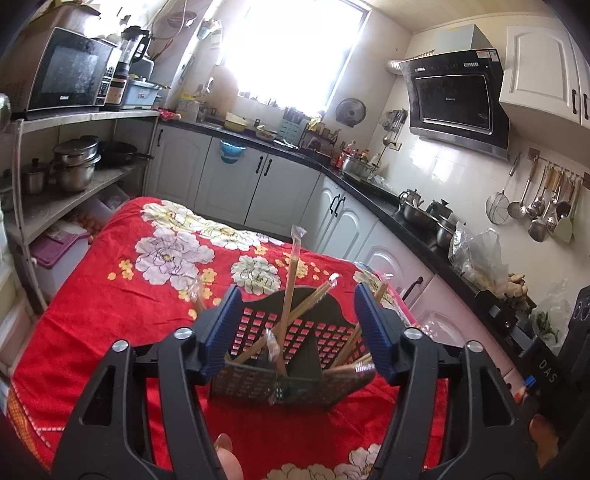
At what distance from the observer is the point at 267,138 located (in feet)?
5.692

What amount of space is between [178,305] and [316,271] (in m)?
0.338

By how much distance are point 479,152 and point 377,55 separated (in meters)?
1.574

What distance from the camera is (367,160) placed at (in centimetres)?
187.7

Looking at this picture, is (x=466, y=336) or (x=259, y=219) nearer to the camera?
(x=466, y=336)

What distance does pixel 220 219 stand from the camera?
1661 mm

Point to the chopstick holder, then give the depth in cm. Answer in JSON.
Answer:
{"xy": [295, 354], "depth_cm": 27.2}

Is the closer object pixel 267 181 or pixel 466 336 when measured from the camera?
pixel 466 336

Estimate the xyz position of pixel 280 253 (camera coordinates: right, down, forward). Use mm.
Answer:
(-35, 43, 555)

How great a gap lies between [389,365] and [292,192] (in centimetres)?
162.8

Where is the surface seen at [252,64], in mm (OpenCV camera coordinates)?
(-395, -1586, 1648)

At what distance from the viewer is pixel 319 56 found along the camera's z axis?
1.707 metres

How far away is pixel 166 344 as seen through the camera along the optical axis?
0.222ft

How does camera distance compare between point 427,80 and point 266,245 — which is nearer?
point 266,245

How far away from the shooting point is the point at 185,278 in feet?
1.221

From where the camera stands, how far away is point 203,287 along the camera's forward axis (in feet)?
1.231

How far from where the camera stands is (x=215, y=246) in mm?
470

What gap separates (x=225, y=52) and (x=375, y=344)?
235.4 cm
